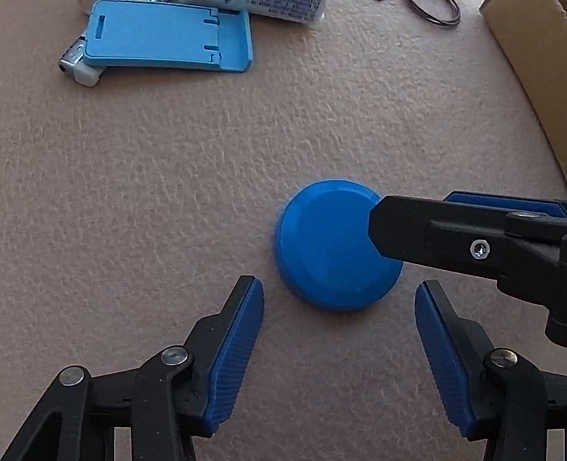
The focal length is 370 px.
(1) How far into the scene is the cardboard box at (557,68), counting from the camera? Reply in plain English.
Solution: The cardboard box at (557,68) appears at a camera distance of 172 millimetres.
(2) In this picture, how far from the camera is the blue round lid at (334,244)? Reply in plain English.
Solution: Along the camera's viewing axis, the blue round lid at (334,244) is 130 millimetres out.
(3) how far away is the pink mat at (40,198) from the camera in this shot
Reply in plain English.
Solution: Measured from the camera, the pink mat at (40,198) is 121 millimetres away.
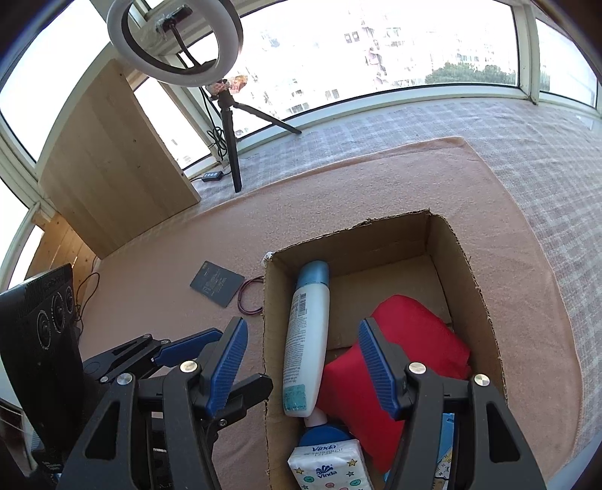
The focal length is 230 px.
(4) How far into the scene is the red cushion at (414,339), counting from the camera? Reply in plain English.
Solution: The red cushion at (414,339) appears at a camera distance of 153 millimetres.
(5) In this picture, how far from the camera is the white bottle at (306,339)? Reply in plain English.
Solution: Along the camera's viewing axis, the white bottle at (306,339) is 174 millimetres out.
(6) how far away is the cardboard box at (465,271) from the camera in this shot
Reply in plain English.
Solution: Measured from the camera, the cardboard box at (465,271) is 148 millimetres away.
